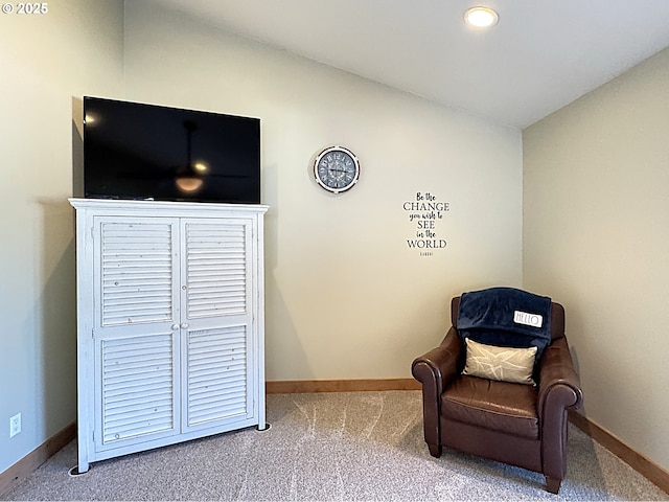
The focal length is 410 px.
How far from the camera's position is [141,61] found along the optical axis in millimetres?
3295

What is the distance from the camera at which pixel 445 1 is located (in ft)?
7.13

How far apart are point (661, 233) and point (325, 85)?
264cm

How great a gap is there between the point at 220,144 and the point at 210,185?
301 millimetres

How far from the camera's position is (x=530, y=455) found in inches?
85.6

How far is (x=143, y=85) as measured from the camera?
3.31m

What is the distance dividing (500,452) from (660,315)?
1161 mm

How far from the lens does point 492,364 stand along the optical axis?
8.77 ft

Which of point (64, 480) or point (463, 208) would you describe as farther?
point (463, 208)

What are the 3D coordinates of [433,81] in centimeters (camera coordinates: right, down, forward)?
(78, -134, 321)

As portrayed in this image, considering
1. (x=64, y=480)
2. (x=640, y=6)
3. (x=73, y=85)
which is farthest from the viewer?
(x=73, y=85)

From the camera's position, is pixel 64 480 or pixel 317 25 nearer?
pixel 64 480

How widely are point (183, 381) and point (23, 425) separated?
2.82ft

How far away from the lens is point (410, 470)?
2.36 metres

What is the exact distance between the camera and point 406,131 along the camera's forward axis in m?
3.60

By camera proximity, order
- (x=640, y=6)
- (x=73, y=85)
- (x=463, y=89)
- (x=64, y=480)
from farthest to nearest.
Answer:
(x=463, y=89)
(x=73, y=85)
(x=64, y=480)
(x=640, y=6)

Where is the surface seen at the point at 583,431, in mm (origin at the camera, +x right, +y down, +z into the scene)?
(1736, 1256, 2822)

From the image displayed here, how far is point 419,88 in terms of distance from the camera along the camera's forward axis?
3428 millimetres

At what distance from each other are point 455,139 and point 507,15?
1515mm

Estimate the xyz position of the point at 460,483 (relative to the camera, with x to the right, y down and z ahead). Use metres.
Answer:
(0.69, 1.28, 2.23)

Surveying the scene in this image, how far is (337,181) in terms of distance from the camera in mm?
3518

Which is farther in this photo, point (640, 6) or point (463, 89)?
point (463, 89)

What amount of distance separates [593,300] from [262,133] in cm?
281
